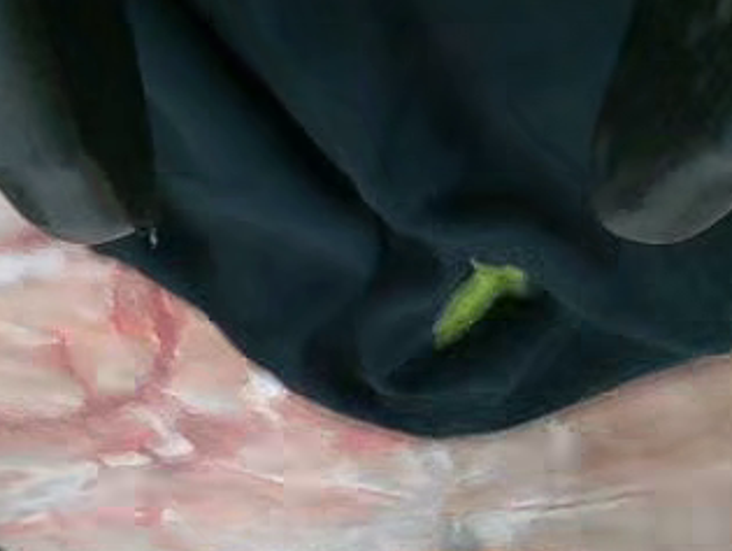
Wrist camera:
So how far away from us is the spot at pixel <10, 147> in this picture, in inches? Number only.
2.8
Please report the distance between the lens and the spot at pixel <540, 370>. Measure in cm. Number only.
31.5
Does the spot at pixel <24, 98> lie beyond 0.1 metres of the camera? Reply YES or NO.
NO
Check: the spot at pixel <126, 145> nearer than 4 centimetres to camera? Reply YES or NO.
NO
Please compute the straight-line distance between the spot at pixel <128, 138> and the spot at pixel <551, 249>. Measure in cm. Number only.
15.1
